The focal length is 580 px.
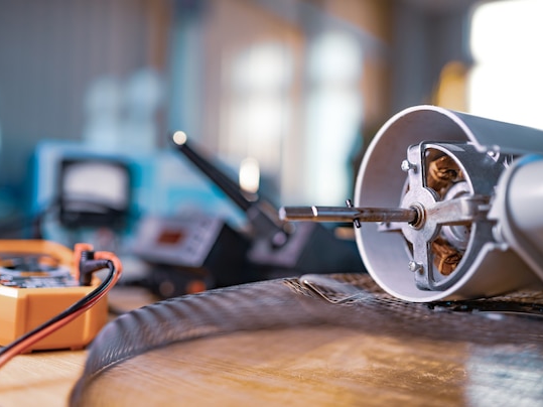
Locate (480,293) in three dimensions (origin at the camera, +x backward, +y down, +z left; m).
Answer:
(-0.32, 0.05, -0.11)

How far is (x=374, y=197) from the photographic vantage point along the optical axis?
0.40 m

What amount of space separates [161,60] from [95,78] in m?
0.35

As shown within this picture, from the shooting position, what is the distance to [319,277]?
394mm

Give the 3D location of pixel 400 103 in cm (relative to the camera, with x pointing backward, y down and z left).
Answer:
(-350, -60, -77)

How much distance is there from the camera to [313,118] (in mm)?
3324

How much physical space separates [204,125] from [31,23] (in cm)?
87

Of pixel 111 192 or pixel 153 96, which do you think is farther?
pixel 153 96

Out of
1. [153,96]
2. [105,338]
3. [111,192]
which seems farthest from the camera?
[153,96]

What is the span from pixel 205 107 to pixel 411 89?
4.99ft

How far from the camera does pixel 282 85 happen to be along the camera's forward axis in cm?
316

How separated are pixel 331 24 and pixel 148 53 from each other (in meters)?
1.38

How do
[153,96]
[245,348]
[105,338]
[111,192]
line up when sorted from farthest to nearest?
[153,96]
[111,192]
[245,348]
[105,338]

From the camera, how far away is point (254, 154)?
119 inches

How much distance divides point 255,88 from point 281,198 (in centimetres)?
60

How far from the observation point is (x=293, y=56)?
3.23 meters

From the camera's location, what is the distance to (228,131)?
2841 mm

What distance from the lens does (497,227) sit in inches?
11.5

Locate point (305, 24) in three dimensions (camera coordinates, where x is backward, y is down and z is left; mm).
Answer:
(-3292, -1009, -193)

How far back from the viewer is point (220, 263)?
0.57 m

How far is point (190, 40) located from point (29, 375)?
237cm

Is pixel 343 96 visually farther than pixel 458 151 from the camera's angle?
Yes

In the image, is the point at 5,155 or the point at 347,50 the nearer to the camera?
the point at 5,155
